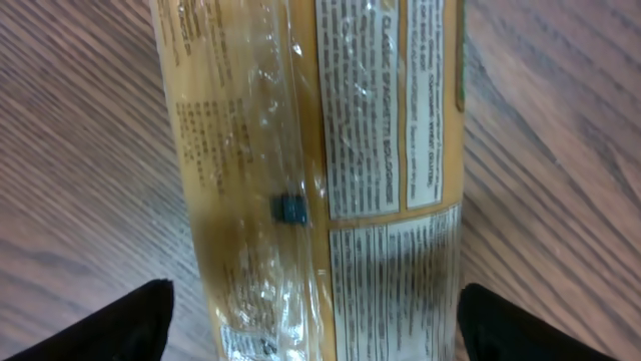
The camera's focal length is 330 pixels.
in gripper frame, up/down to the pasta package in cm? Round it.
Around 6 cm up, I think.
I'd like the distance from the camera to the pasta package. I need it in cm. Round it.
That's 7 cm.
